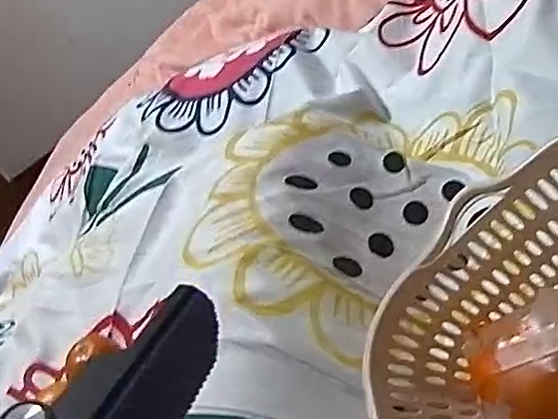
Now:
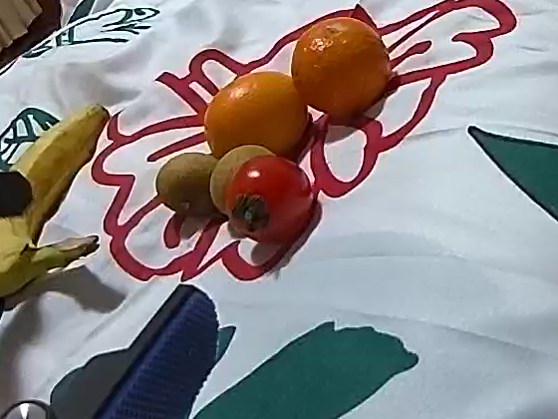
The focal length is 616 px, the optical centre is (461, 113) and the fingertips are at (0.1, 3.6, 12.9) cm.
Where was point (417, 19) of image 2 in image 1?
[148, 316]
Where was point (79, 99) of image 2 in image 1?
out of view
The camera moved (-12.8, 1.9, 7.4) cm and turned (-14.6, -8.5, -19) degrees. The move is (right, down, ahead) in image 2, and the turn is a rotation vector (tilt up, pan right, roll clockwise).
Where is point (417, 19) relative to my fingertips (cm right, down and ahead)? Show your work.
In image 1: (148, 316)
Lens distortion: too large to triangulate
Estimated depth ≈ 27.2 cm
Right of the camera = (x − centre x) × depth ÷ focal length = (417 − 461) × 27.2 ÷ 616 = -1.9 cm
Down from the camera = (y − centre y) × depth ÷ focal length = (19 − 113) × 27.2 ÷ 616 = -4.2 cm
From the fingertips = (right, down, depth) − fingertips = (-1.9, -4.2, 27.2) − (0.1, 3.6, 12.9) = (-2.0, -7.8, 14.3) cm
Is that point where the fingertips would close? no
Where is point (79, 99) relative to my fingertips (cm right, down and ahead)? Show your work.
In image 1: out of view, so can't triangulate
Estimated depth ≈ 29.0 cm
Right of the camera ≈ -21.0 cm
Down from the camera ≈ -0.8 cm
From the fingertips = (right, down, depth) − fingertips = (-21.0, -0.8, 29.0) − (0.1, 3.6, 12.9) = (-21.1, -4.4, 16.1) cm
Is that point where the fingertips would close? no
